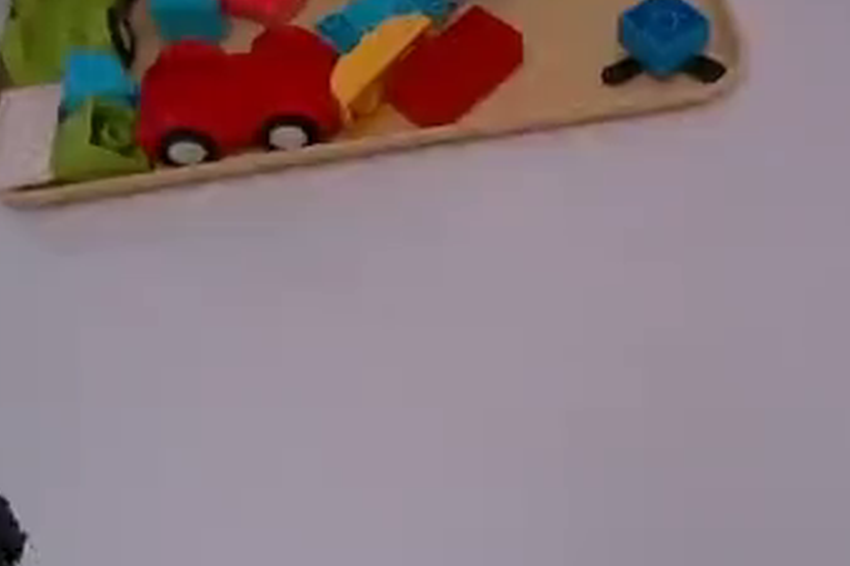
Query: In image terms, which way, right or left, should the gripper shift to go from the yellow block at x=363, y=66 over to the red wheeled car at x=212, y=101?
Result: left
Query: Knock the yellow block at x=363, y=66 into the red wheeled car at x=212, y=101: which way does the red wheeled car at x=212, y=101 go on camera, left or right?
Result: left
